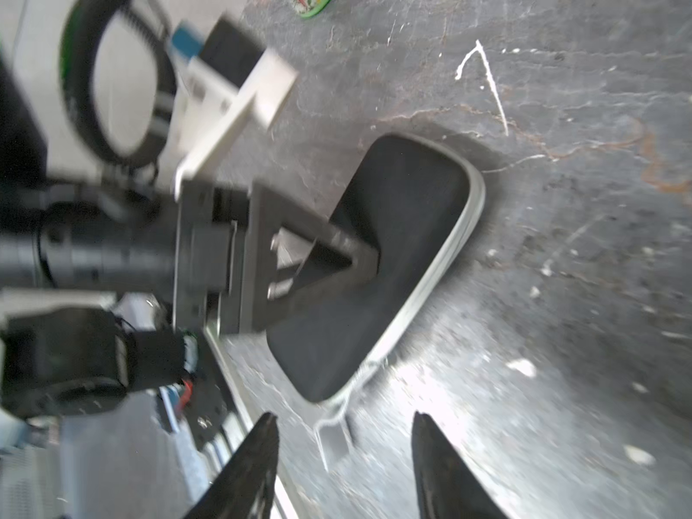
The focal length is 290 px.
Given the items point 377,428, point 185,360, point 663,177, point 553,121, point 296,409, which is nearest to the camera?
point 663,177

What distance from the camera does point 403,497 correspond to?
0.187m

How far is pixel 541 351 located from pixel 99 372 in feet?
1.102

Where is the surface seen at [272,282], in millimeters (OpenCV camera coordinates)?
(-35, 10, 138)

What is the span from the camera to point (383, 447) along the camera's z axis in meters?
0.199

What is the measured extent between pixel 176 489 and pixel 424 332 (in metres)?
0.350

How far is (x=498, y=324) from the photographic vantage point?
0.548 ft

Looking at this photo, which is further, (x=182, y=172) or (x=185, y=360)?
(x=185, y=360)

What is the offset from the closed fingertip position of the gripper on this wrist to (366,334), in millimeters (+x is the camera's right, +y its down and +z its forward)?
(11, -9, 79)

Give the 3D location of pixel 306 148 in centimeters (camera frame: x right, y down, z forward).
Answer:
(-3.8, -10.1, 28.3)

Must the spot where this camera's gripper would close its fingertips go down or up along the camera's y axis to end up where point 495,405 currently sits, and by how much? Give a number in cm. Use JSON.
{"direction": "down", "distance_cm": 2.6}

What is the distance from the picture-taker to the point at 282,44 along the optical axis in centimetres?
32.7

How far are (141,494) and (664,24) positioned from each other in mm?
627

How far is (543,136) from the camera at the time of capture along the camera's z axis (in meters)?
0.165

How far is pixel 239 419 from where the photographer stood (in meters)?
0.287

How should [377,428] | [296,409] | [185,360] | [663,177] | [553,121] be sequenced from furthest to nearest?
[185,360], [296,409], [377,428], [553,121], [663,177]

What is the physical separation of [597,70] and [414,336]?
17.3 centimetres

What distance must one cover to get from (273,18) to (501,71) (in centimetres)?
28.8

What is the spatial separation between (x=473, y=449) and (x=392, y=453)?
54 millimetres

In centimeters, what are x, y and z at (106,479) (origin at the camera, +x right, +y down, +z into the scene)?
(-36.9, 31.8, 45.0)

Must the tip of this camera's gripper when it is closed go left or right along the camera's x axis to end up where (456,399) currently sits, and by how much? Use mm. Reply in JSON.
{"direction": "right", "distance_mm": 66}

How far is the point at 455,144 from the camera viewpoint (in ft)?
0.641

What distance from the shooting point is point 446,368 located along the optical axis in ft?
0.593

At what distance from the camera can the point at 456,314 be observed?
0.181m

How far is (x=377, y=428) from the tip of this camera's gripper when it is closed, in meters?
0.125

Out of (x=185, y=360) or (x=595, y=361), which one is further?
(x=185, y=360)

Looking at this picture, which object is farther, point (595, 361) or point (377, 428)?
point (377, 428)
